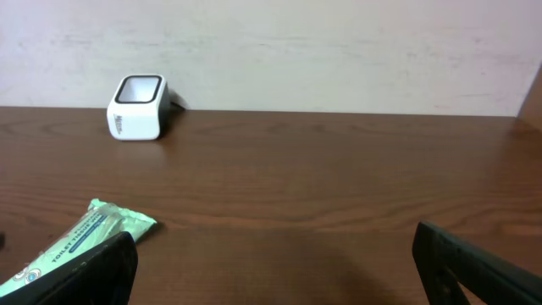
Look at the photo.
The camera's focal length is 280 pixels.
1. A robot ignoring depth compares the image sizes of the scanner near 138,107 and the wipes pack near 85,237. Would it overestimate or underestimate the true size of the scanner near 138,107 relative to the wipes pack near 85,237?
underestimate
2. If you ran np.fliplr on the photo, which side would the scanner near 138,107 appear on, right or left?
right
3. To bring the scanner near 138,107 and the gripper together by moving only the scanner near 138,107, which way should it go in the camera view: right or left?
right
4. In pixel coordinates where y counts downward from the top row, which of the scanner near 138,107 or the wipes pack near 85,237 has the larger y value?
the wipes pack
